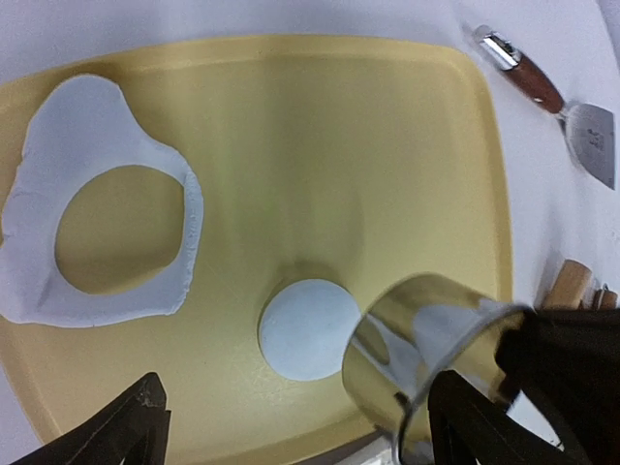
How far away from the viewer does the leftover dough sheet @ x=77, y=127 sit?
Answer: Roughly 11 centimeters.
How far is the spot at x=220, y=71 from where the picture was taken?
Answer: 14 centimeters.
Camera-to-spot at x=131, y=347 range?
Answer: About 13 centimeters from the camera.
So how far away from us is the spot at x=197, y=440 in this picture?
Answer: Depth: 15 centimeters.
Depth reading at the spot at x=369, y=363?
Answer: Around 9 centimeters.
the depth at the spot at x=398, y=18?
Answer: Maybe 18 centimeters.
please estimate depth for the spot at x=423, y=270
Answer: Roughly 18 centimeters.
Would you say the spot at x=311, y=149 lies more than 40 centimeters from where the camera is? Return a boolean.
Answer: False
